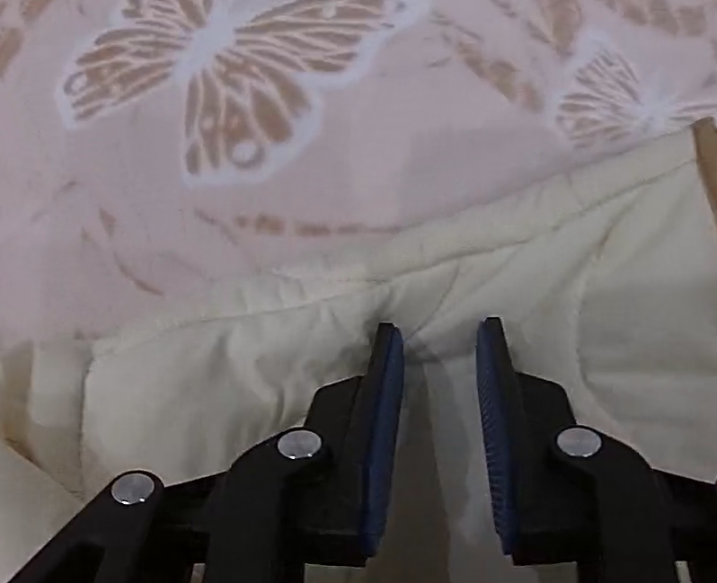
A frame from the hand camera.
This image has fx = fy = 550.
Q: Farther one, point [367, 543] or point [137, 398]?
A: point [137, 398]
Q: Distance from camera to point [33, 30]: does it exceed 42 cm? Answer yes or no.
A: No
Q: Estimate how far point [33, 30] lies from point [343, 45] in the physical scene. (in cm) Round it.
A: 15
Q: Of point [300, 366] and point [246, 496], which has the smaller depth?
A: point [246, 496]
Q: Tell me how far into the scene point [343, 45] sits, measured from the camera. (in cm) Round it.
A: 17
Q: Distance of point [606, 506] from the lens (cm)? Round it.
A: 7
